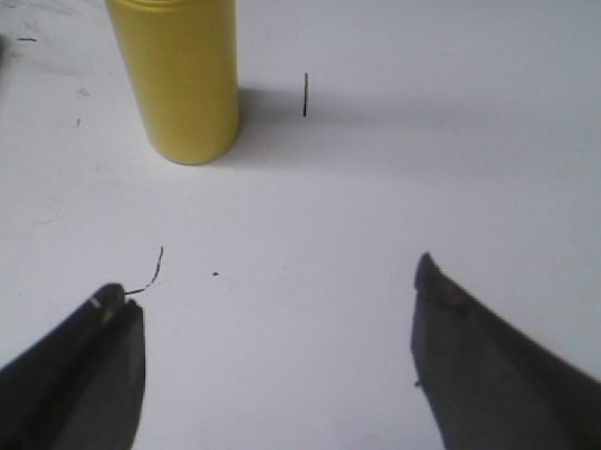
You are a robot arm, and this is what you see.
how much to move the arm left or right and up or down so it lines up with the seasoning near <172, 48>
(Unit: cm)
Left by 4.7 cm, up by 3.3 cm

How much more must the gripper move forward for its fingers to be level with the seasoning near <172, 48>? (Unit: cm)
~16.5 cm

